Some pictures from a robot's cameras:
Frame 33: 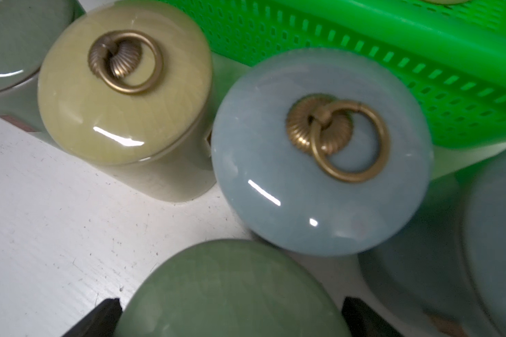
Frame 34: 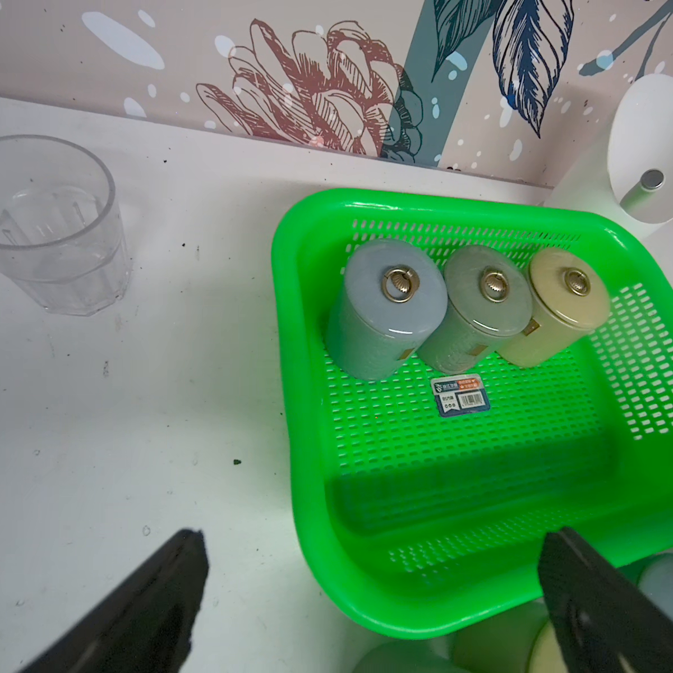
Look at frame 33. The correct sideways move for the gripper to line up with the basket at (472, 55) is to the right.
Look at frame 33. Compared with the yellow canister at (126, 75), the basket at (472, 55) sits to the right in the photo.
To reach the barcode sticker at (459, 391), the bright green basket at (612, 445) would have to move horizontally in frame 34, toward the left.
